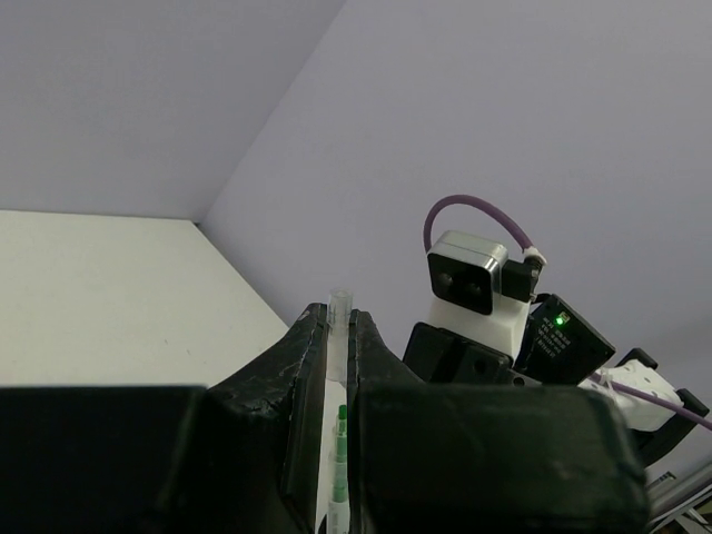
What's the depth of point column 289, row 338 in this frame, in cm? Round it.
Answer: 11 centimeters
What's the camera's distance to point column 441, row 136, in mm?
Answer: 796 millimeters
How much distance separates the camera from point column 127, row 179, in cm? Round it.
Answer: 77 centimeters
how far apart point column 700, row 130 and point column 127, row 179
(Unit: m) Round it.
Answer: 0.93 meters
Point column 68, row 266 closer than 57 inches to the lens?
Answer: Yes
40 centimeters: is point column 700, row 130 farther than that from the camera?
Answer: Yes
